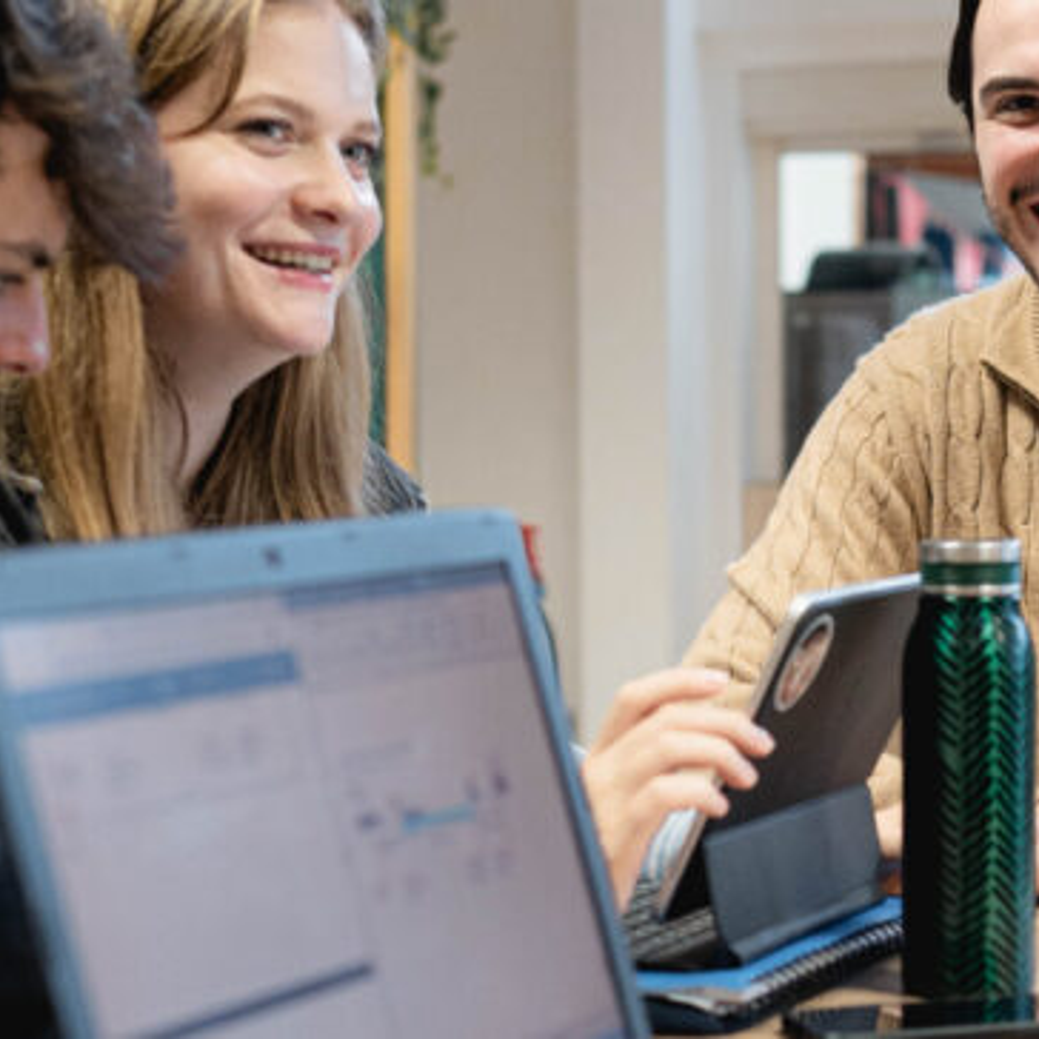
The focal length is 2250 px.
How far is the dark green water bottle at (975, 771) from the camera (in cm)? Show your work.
Edges: (969, 538), (966, 1001)
Physical size ≈ 27.1 cm
Size in the image = √((969 - 966)² + (1001 - 538)²) = 463 px
Distance from the camera = focal length × physical size / size in the image = 2250 × 27.1 / 463 = 131.7 cm
